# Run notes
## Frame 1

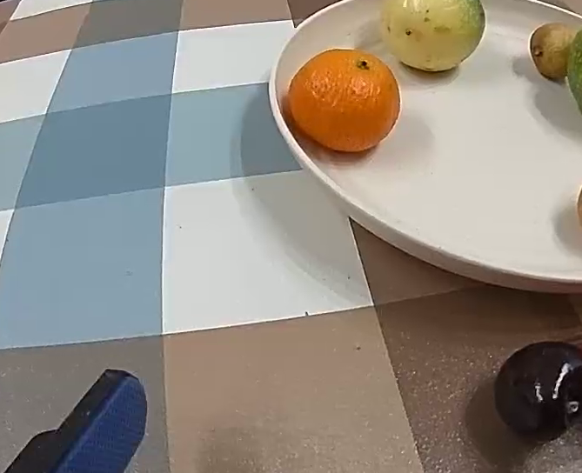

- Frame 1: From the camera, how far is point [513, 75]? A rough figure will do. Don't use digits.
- Twenty-four centimetres.
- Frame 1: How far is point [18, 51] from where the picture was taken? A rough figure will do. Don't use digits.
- Twenty-eight centimetres.
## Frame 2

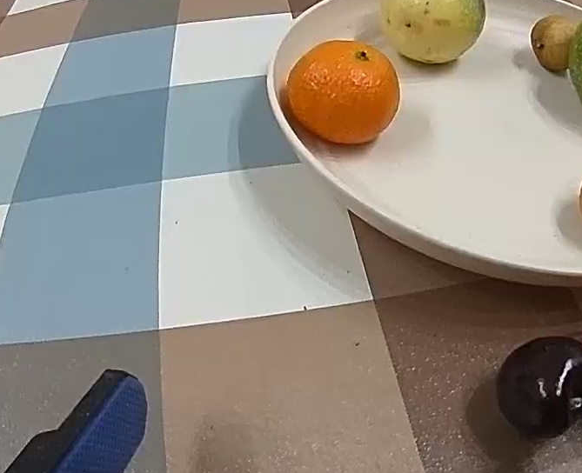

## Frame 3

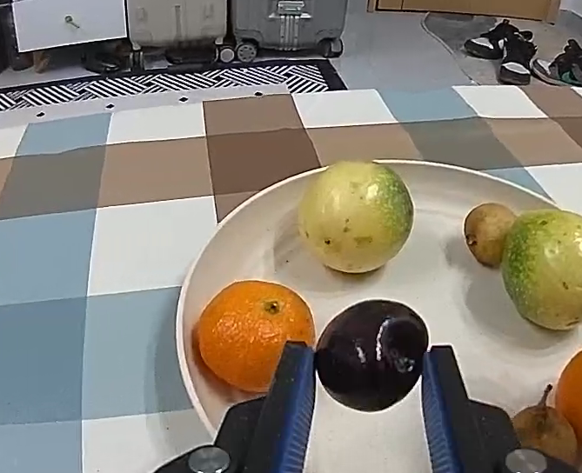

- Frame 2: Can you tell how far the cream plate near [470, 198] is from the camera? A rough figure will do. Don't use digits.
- Eighteen centimetres.
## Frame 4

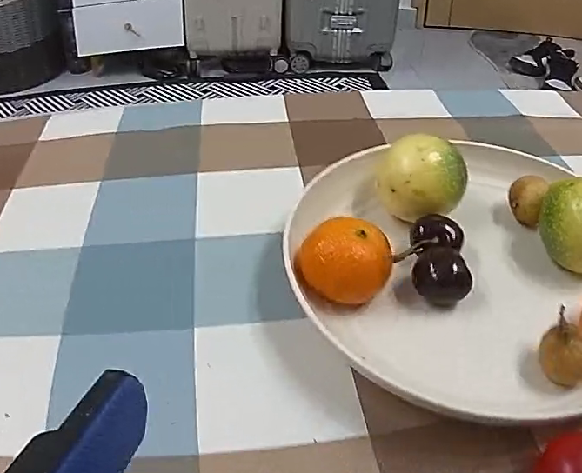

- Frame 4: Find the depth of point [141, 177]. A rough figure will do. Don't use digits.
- Thirty-three centimetres.
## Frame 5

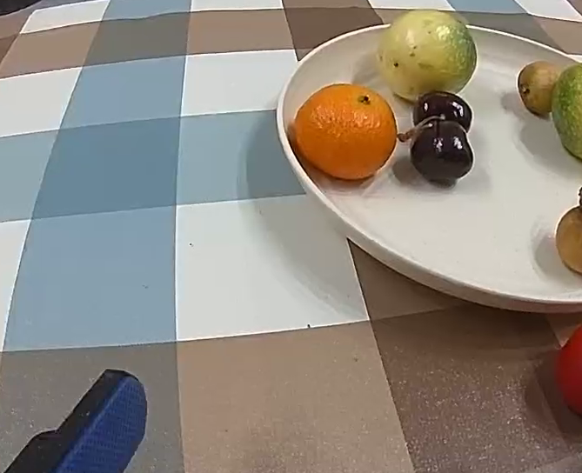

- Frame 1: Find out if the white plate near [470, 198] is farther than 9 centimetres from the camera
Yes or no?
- Yes.
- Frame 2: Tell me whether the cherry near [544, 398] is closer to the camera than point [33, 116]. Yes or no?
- Yes.
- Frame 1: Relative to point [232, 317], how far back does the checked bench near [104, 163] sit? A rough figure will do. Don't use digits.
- Five centimetres.
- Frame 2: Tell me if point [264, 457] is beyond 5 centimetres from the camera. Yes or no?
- Yes.
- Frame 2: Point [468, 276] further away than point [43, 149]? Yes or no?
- No.
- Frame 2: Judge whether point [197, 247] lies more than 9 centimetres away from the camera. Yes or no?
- Yes.
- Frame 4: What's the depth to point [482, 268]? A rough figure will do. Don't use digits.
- Twenty-six centimetres.
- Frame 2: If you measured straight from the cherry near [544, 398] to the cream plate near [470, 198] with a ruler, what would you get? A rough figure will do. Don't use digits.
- Nine centimetres.
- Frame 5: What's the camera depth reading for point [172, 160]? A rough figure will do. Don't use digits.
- Twenty-four centimetres.
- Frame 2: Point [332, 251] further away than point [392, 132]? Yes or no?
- No.
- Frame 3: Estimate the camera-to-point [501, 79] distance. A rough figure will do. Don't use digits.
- One hundred forty-nine centimetres.
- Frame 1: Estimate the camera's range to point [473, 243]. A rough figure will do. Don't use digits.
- Seventeen centimetres.
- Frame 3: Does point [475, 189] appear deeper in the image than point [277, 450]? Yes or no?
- Yes.
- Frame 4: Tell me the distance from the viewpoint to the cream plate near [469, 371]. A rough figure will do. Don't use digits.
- Twenty-one centimetres.
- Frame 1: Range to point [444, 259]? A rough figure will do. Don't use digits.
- Fourteen centimetres.
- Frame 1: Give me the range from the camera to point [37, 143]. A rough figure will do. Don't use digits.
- Twenty-two centimetres.
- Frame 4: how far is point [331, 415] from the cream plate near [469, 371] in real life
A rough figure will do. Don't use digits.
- Six centimetres.
